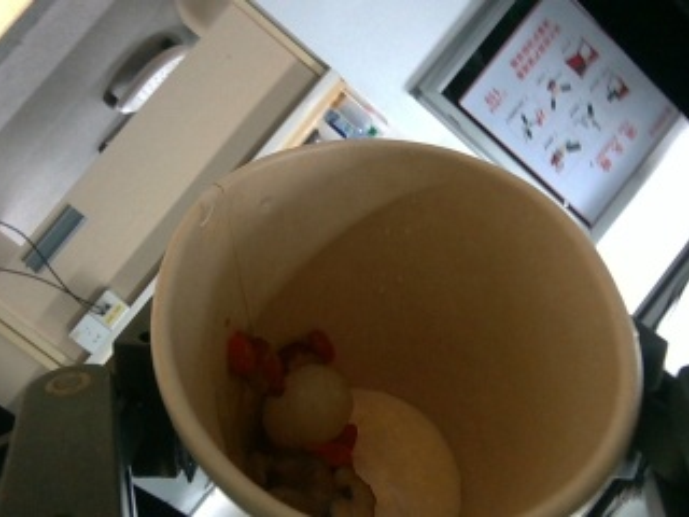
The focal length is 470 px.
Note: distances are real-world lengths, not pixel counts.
Euclidean the point at (x=375, y=147)–the point at (x=554, y=238) ... 0.04 meters
more distant: the point at (x=556, y=278) or the point at (x=664, y=151) ... the point at (x=664, y=151)
the point at (x=554, y=238)-to-point at (x=16, y=182) depth gap ... 1.57 meters
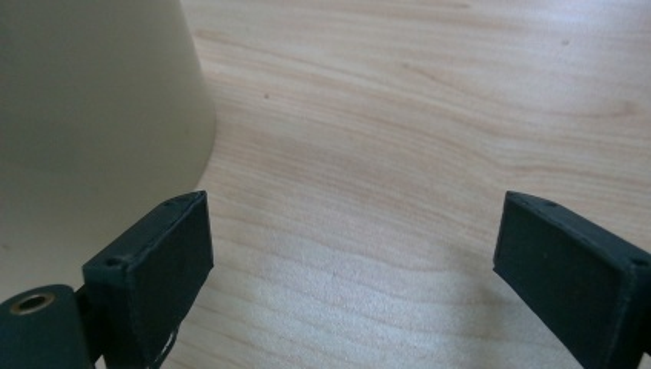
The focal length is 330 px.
Euclidean the point at (x=252, y=197)–the point at (x=409, y=165) ... 0.06 meters
more distant: the point at (x=624, y=326) or the point at (x=473, y=174) ... the point at (x=473, y=174)
the point at (x=252, y=197)-to-point at (x=392, y=100) depth gap ... 0.02 meters
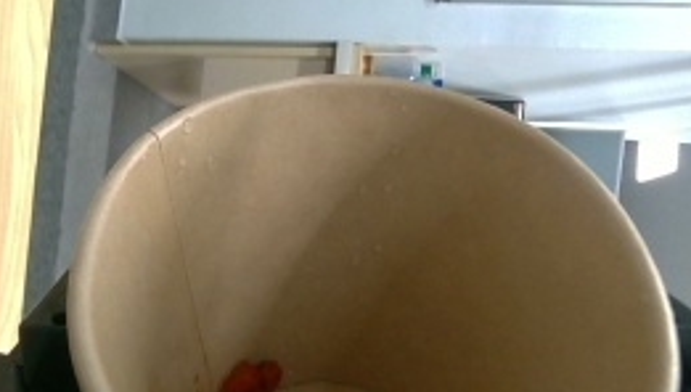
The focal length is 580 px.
Euclidean the point at (x=514, y=101)–the point at (x=340, y=223) ... 1.77 meters
more distant: the point at (x=263, y=218) or the point at (x=33, y=255) ... the point at (x=33, y=255)
the point at (x=514, y=388)-to-point at (x=687, y=123) depth gap ... 1.82 meters
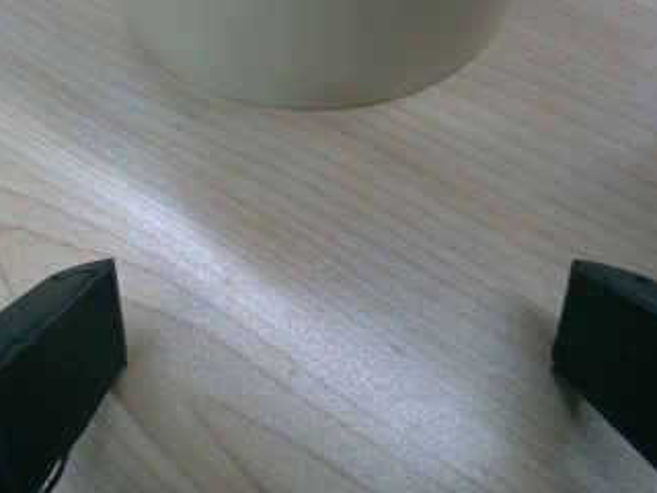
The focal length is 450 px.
Euclidean the point at (x=167, y=452)–the point at (x=50, y=118) ... 0.10 meters
more distant: the point at (x=167, y=452) or the point at (x=536, y=231) ... the point at (x=536, y=231)
